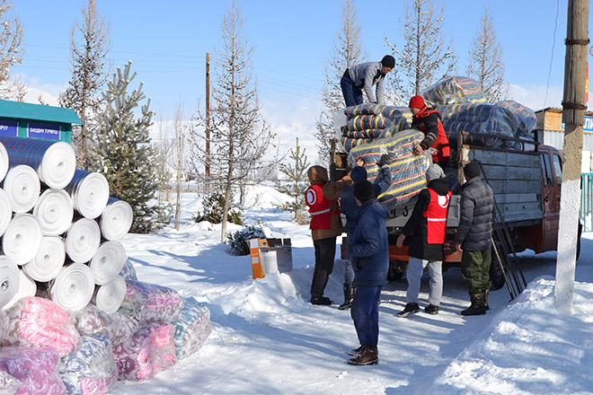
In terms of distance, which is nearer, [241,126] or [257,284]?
[257,284]

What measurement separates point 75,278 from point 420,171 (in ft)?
14.4

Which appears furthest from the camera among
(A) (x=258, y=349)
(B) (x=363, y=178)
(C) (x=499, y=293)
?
(C) (x=499, y=293)

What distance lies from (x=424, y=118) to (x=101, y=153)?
473 inches

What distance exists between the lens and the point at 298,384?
14.7 ft

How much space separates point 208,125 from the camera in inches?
716

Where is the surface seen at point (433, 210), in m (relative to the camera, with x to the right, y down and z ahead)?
(1.67, 0.16, 6.89)

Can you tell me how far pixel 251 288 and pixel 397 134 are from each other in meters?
2.83

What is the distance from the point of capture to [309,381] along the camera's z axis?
4562 millimetres

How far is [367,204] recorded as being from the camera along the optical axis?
17.0 ft

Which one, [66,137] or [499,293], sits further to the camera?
[499,293]

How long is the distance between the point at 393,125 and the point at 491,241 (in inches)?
78.8

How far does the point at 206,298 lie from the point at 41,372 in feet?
12.8

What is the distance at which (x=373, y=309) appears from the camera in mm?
5125

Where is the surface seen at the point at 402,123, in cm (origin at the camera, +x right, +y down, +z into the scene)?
(144, -100, 762)

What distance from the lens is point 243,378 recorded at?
470 cm

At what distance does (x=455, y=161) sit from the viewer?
7.91 metres

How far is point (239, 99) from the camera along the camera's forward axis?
18.2 metres

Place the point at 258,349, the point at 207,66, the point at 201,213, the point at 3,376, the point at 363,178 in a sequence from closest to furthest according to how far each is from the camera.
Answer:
the point at 3,376 → the point at 258,349 → the point at 363,178 → the point at 201,213 → the point at 207,66

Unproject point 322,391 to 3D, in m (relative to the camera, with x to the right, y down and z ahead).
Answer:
(0.20, 1.48, 4.30)

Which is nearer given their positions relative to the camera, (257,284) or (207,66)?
(257,284)

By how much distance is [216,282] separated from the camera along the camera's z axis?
31.1 feet

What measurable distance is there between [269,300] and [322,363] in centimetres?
245
